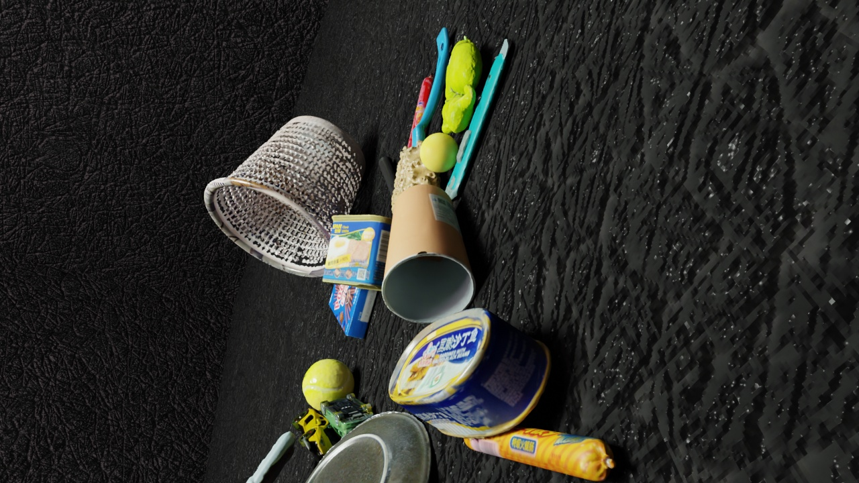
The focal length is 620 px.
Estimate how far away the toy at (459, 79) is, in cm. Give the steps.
Edge pixels: (467, 37), (448, 133)
True size parallel to the image plane: about 10.0 cm
Apparent size = sqrt((467 - 448)^2 + (133 - 37)^2) = 98 px
Distance from the camera = focal length * true size / apparent size = 620 * 10.0 / 98 = 63.3 cm
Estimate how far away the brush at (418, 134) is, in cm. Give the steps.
Edge pixels: (446, 29), (393, 212)
True size parallel to the image plane: about 21.9 cm
Apparent size = sqrt((446 - 393)^2 + (212 - 29)^2) = 191 px
Distance from the camera = focal length * true size / apparent size = 620 * 21.9 / 191 = 71.1 cm
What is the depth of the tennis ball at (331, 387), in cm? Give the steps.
Edge pixels: (303, 394), (349, 369)
True size parallel to the image plane: about 6.7 cm
Apparent size = sqrt((349 - 303)^2 + (394 - 369)^2) = 52 px
Distance from the camera = focal length * true size / apparent size = 620 * 6.7 / 52 = 79.9 cm
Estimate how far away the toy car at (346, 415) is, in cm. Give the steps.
Edge pixels: (333, 430), (370, 404)
True size parallel to the image plane: about 5.2 cm
Apparent size = sqrt((370 - 333)^2 + (430 - 404)^2) = 45 px
Distance from the camera = focal length * true size / apparent size = 620 * 5.2 / 45 = 71.6 cm
